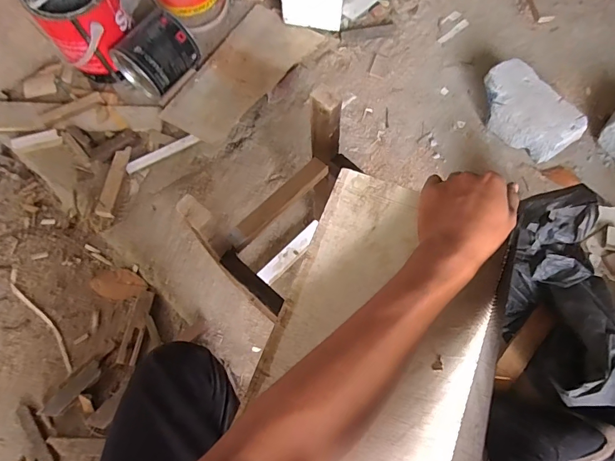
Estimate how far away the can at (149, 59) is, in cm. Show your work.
Edge pixels: (126, 80), (183, 26)
Real size: about 15.5 cm
Size in the image = sqrt((183 - 126)^2 + (80 - 26)^2) = 79 px
Focal length: about 400 px
Depth = focal length * real size / size in the image = 400 * 15.5 / 79 = 78.5 cm
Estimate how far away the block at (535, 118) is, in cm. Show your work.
Edge pixels: (487, 73), (568, 146)
Real size: about 22.1 cm
Size in the image = sqrt((568 - 487)^2 + (146 - 73)^2) = 109 px
Depth = focal length * real size / size in the image = 400 * 22.1 / 109 = 81.1 cm
